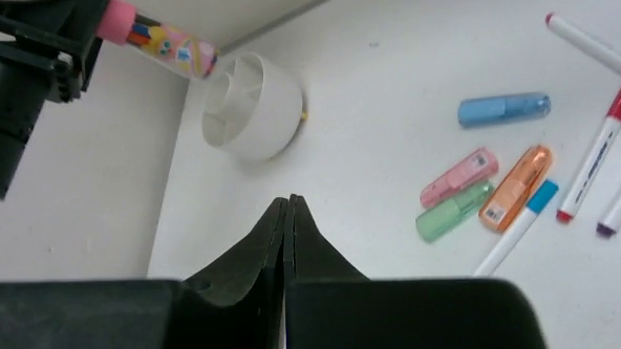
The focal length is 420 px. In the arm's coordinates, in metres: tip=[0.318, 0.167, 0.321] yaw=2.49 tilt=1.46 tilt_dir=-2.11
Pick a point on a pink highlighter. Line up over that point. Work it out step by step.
Pink highlighter: pixel (478, 165)
Spot straight below the gripper: (553, 308)
Offset right in the picture ≈ -0.025 m
Offset up in the picture ≈ 0.135 m
Picture right, in the arm's axes = (cos(yaw), sin(yaw)) = (cos(2.49), sin(2.49)) = (-0.795, 0.606)
Picture up, in the arm's axes = (-sin(yaw), cos(yaw)) = (-0.606, -0.795)
Move = offset right × picture right + offset up × picture up = -0.025 × (-0.795, 0.606) + 0.135 × (-0.606, -0.795) = (-0.062, -0.122) m
Target = tip + move = (0.318, 0.167) + (-0.062, -0.122) = (0.256, 0.045) m
Distance to move = √((-0.062)² + (-0.122)²) = 0.137 m
Lined up before moving (within 0.02 m)? 0.137 ≥ 0.02, so no
